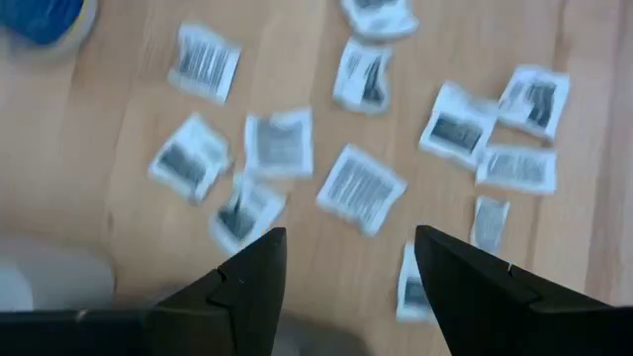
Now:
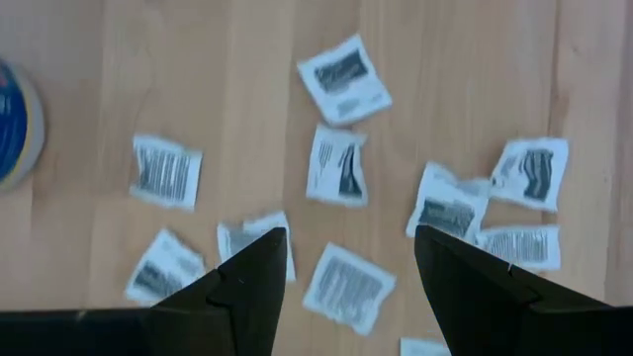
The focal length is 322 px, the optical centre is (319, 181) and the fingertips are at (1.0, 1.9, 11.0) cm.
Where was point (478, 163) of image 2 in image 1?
[488, 86]
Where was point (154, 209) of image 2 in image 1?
[189, 94]
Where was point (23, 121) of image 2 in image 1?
out of view
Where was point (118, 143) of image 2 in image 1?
[164, 29]
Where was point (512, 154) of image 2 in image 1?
[520, 82]
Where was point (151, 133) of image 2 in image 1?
[198, 23]
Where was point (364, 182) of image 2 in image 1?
[385, 92]
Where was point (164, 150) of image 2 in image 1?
[206, 42]
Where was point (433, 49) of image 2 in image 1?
out of view
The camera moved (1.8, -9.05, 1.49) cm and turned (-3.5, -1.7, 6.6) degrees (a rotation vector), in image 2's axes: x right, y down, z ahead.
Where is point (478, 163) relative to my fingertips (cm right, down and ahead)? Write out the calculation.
Match in image 1: (488, 86)
Lens distortion: small
With the camera's turn undone = (488, 86) rotated by (3.5, 1.7, -6.6) degrees = (491, 42)
Shift in y = 42 − 163 = -121 px
Pixels from centre = 42 − 181 = -139 px
Depth = (focal length × move down − pixels from centre × move ahead) / shift = (322 × (-9.05) − (-139) × 1.49) / (-121) = (-2914.1 − (-207.11)) / (-121) = -2706.99 / (-121) = 22.4 cm
Right of the camera = (x − centre x) × depth / focal length = (478 − 319) × 22.4 / 322 = 11.1 cm
Down from the camera = (y − centre y) × depth / focal length = (163 − 181) × 22.4 / 322 = -1.3 cm
Offset = (right, down, depth) − fingertips = (11.1, -1.3, 22.4) − (1.0, 1.9, 11.0) = (10.1, -3.2, 11.4) cm
Is that point where the fingertips would close? no
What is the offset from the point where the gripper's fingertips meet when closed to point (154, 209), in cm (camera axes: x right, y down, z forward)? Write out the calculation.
Match in image 1: (189, 94)
Lens distortion: small
With the camera's turn undone = (189, 94) rotated by (3.5, 1.7, -6.6) degrees = (188, 89)
Shift in y = 89 − 209 = -120 px
Pixels from centre = 89 − 181 = -92 px
Depth = (focal length × move down − pixels from centre × move ahead) / shift = (322 × (-9.05) − (-92) × 1.49) / (-120) = (-2914.1 − (-137.08)) / (-120) = -2777.02 / (-120) = 23.1 cm
Right of the camera = (x − centre x) × depth / focal length = (154 − 319) × 23.1 / 322 = -11.8 cm
Down from the camera = (y − centre y) × depth / focal length = (209 − 181) × 23.1 / 322 = 2.0 cm
Offset = (right, down, depth) − fingertips = (-11.8, 2.0, 23.1) − (1.0, 1.9, 11.0) = (-12.8, 0.1, 12.1) cm
Is that point where the fingertips would close? no
